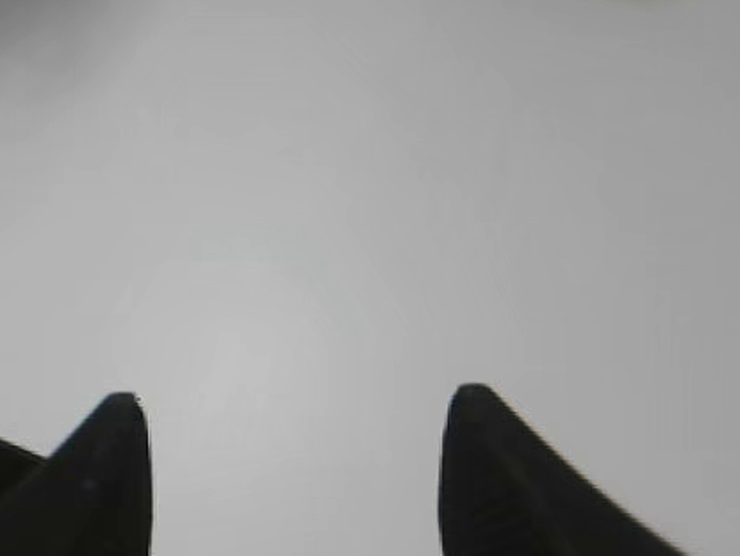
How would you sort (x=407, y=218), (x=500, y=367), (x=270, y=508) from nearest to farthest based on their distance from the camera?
(x=270, y=508), (x=500, y=367), (x=407, y=218)

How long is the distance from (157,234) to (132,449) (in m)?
0.30

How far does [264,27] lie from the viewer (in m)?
0.46

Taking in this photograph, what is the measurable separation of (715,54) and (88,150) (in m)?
0.32

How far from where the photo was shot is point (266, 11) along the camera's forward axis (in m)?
0.47

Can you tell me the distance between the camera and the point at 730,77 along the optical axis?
0.45 m

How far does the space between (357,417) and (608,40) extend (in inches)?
9.64

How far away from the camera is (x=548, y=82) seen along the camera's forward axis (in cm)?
44.7

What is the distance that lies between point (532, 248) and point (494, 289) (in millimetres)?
28

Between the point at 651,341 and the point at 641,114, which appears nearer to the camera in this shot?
the point at 651,341

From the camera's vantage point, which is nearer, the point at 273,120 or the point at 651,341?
the point at 651,341

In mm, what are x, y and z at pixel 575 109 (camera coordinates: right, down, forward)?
(100, -83, 439)

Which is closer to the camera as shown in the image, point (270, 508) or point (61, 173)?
point (270, 508)

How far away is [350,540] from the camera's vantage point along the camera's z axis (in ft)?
1.09

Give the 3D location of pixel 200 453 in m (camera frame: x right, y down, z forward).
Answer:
(-0.068, 0.070, 0.347)

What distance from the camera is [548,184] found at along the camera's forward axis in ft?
1.36

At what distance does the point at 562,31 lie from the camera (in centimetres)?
46.5

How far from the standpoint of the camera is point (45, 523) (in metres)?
0.08

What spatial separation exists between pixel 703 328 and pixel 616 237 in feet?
0.18

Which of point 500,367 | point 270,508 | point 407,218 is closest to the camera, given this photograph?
point 270,508

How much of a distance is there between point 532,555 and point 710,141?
1.261ft

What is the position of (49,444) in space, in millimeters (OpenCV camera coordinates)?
(-130, 68, 348)

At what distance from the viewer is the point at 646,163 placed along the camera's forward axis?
0.42 metres
